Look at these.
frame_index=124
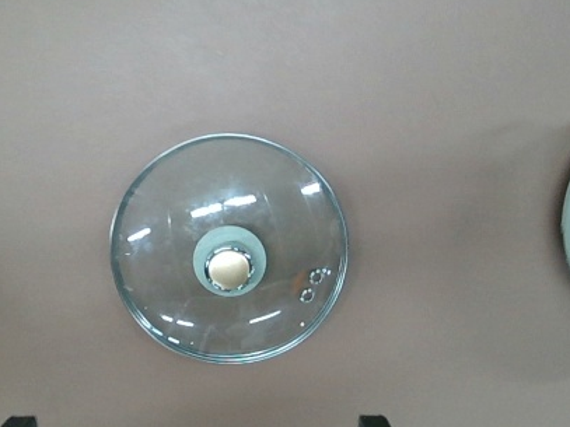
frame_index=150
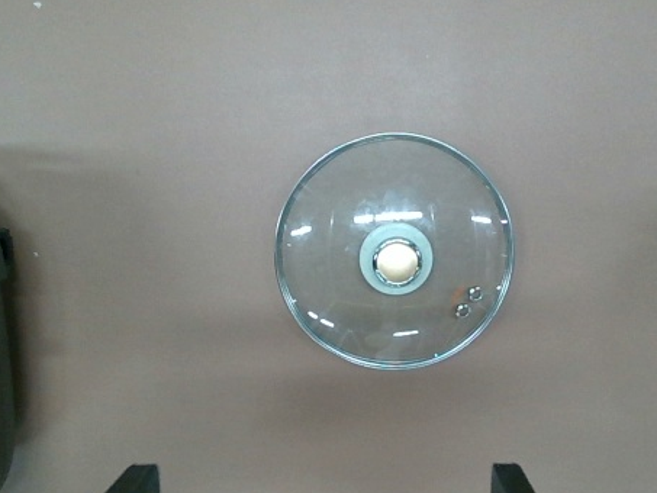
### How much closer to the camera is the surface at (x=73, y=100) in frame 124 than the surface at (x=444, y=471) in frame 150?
7.8 centimetres

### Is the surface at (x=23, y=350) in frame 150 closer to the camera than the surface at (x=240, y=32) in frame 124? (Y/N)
N

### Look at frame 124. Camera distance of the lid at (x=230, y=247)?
51.1 centimetres

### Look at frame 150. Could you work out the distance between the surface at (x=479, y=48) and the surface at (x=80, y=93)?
39.2 centimetres

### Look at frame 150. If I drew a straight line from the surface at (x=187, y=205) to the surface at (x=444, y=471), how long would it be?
38.6 centimetres

